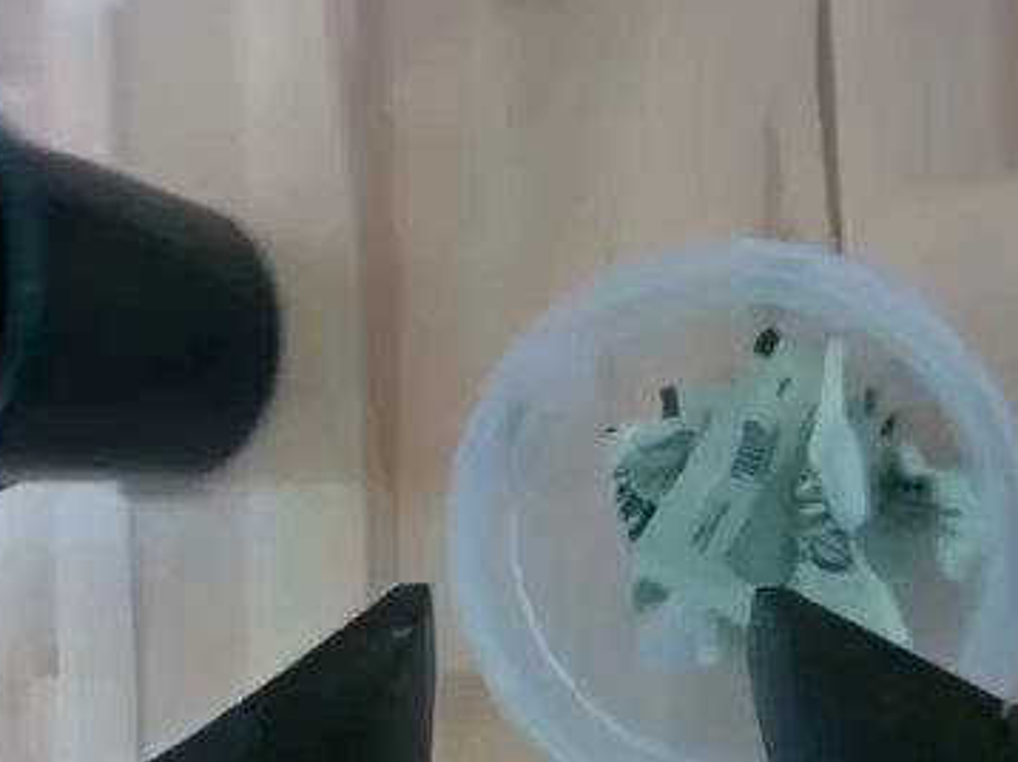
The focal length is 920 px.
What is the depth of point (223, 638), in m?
0.285
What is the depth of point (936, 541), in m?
0.161
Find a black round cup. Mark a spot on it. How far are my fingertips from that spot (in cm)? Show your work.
Where the fingertips would meet: at (596, 628), depth ≈ 11.0 cm
Black round cup: at (21, 305), depth ≈ 19.6 cm
Ahead = object depth - fingertip depth = 19.6 - 11.0 = 8.6 cm
Right of the fingertips ≈ -11.5 cm
Down from the fingertips ≈ -5.4 cm
Distance = √(ahead² + right² + down²) = √(8.6² + (-11.5)² + (-5.4)²) = 15.3 cm
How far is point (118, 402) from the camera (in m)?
0.228
